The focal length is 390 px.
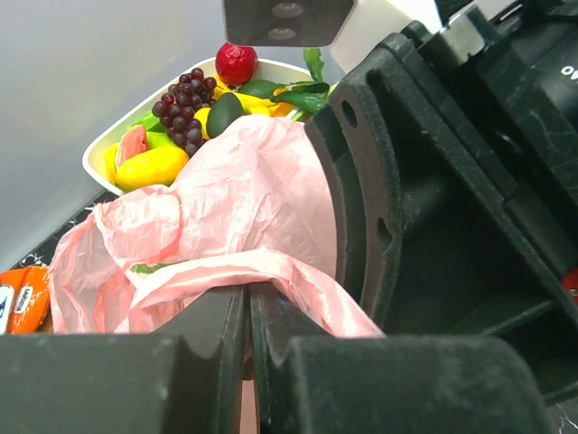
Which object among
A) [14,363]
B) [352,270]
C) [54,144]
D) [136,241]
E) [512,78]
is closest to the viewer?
[14,363]

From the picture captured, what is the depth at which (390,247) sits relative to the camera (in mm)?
104

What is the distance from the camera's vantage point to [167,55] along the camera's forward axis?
0.702 meters

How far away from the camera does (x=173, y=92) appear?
620 millimetres

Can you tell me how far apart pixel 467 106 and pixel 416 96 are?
0.014 meters

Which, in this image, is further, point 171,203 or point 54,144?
point 54,144

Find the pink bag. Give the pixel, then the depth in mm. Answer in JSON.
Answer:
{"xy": [238, 189], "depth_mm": 182}

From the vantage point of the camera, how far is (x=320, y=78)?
61.5 cm

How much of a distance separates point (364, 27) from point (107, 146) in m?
0.584

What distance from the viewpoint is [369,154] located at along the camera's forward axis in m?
0.103

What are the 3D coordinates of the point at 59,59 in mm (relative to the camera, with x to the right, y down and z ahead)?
(-342, -235, 549)

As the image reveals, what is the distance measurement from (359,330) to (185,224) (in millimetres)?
98

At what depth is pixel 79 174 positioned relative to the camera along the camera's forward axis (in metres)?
0.641

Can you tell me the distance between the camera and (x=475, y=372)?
0.033m

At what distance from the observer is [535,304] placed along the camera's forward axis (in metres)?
0.103

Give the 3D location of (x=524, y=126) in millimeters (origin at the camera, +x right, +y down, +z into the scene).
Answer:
(53, -20, 93)

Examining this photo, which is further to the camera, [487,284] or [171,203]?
[171,203]
